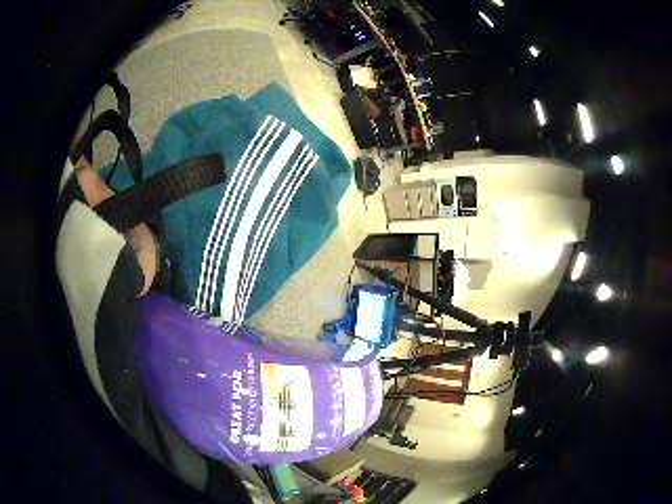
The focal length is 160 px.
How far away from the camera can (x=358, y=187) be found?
1.482m

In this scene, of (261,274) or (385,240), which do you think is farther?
(385,240)

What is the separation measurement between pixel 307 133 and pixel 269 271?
233mm

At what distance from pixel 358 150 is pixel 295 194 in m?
1.599

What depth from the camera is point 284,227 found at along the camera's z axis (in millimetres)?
175

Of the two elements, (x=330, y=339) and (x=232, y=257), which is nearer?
(x=232, y=257)

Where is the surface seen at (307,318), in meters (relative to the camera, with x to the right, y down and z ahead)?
(-0.060, 0.135, 0.263)

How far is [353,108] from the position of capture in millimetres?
1226

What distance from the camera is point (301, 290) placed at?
9.99 inches

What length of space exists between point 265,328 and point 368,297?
229 millimetres

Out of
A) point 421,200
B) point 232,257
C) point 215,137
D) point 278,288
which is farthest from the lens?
point 421,200

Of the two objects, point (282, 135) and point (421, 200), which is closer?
point (282, 135)

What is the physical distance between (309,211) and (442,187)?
7.035 feet

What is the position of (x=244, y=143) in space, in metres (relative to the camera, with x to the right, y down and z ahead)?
(-0.088, -0.090, 0.115)

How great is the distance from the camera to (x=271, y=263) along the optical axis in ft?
0.582

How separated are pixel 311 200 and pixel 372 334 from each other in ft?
1.042

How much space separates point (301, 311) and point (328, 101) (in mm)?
1660

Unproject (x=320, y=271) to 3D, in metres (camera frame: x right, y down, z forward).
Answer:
(-0.039, 0.055, 0.291)

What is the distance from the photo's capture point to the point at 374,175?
1.573 metres

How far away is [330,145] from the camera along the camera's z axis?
250 mm

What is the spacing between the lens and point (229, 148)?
0.109 m

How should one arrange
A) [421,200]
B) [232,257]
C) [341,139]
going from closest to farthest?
[232,257] < [341,139] < [421,200]

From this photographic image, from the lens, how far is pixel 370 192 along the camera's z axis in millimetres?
1567
